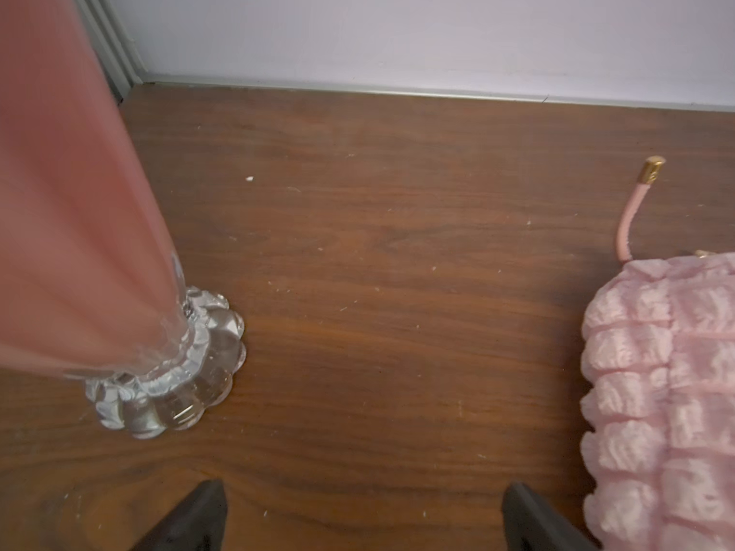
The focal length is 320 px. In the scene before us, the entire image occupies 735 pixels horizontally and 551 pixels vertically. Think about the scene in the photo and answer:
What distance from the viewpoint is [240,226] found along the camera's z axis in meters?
0.272

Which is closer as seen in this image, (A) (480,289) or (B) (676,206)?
(A) (480,289)

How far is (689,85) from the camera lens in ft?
1.275

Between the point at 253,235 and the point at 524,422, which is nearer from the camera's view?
the point at 524,422

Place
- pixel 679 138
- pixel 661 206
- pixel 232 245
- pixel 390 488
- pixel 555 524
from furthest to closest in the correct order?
pixel 679 138 > pixel 661 206 > pixel 232 245 > pixel 390 488 > pixel 555 524

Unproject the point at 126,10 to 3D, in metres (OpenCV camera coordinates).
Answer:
(-0.279, -0.285, 0.380)

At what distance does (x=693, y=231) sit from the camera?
26.9 centimetres

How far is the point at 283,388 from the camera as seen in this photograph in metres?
0.213

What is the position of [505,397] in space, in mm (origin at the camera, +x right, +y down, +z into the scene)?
(91, 76, 213)

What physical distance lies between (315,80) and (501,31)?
0.710ft

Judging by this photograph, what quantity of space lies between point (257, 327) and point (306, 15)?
1.116 feet

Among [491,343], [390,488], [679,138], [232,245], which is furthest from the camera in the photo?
[679,138]

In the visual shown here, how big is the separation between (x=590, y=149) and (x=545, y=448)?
276 mm

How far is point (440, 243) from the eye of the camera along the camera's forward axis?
266 millimetres

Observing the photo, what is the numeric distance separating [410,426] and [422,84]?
35.4cm

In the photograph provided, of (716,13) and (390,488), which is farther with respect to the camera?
(716,13)

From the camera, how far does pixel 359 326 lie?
0.232 meters

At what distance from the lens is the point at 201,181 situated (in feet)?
0.991

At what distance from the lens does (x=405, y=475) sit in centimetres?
19.2

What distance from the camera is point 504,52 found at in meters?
0.377

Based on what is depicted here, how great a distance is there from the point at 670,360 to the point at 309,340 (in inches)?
8.00

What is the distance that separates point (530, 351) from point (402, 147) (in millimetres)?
216

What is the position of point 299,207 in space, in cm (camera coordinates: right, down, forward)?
(-6.0, -5.5, 28.5)
